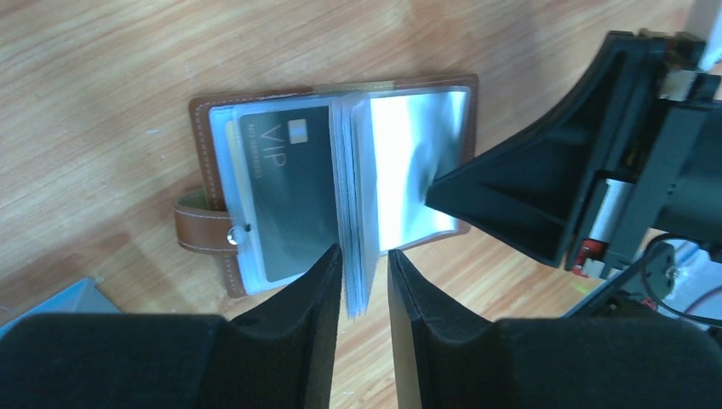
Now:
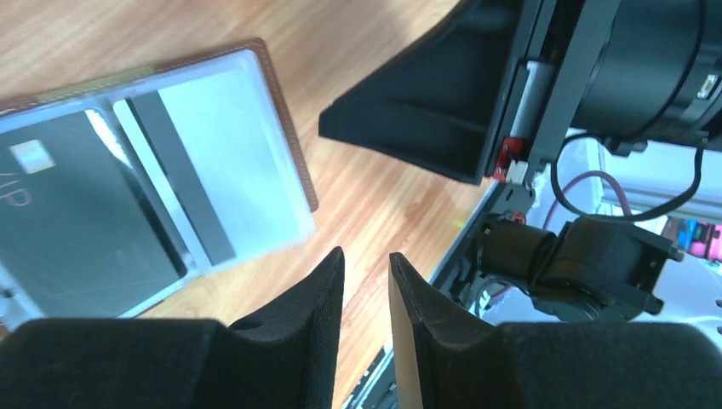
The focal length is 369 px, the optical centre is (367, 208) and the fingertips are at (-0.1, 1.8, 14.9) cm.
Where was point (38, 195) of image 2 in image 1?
[290, 161]
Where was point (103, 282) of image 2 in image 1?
[302, 242]
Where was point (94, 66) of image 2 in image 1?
[352, 72]
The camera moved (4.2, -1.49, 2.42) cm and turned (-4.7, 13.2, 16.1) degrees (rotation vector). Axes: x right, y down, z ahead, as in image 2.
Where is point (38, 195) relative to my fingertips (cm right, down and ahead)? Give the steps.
Match in image 1: (290, 161)
Lens distortion: small
Without the rotation = (290, 161) rotated by (4.7, -13.2, -16.1) degrees = (179, 163)
Parallax in x = 179 - 38 = 141 px
Pixels from centre = 179 - 367 = -188 px
Depth = (focal length * move right - pixels from centre * move ahead) / parallax = (369 * 4.2 - (-188) * 2.42) / 141 = (1549.8 - (-454.96)) / 141 = 2004.76 / 141 = 14.2 cm
Right of the camera: about -12.9 cm
Down from the camera: about -0.5 cm
Offset = (right, down, depth) - fingertips = (-12.9, -0.5, 14.2) - (-0.1, 1.8, 14.9) = (-12.8, -2.3, -0.7) cm
Is that point where the fingertips would close? no
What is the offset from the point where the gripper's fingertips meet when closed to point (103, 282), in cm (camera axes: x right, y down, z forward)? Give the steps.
Match in image 1: (302, 242)
Lens distortion: small
Without the rotation = (302, 242) rotated by (4.7, -13.2, -16.1) degrees = (220, 243)
Parallax in x = 220 - 103 = 117 px
Pixels from centre = 220 - 367 = -147 px
Depth = (focal length * move right - pixels from centre * move ahead) / parallax = (369 * 4.2 - (-147) * 2.42) / 117 = (1549.8 - (-355.74)) / 117 = 1905.54 / 117 = 16.3 cm
Right of the camera: about -11.9 cm
Down from the camera: about 3.3 cm
Offset = (right, down, depth) - fingertips = (-11.9, 3.3, 16.3) - (-0.1, 1.8, 14.9) = (-11.8, 1.5, 1.4) cm
Is that point where the fingertips would close? no
